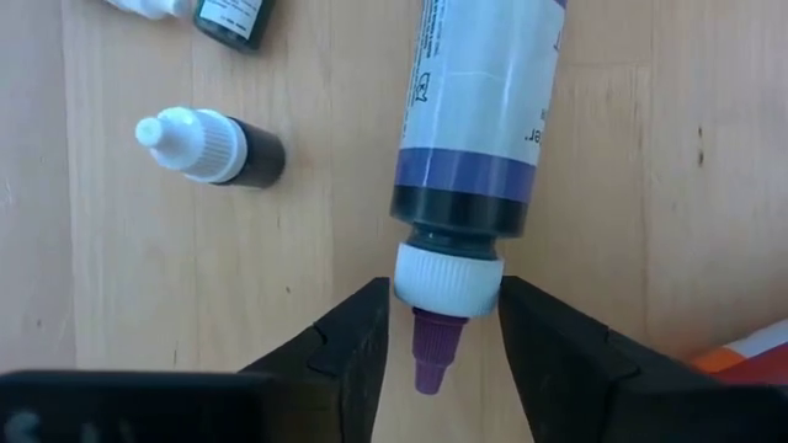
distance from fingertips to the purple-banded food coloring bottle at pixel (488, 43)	6.4 centimeters
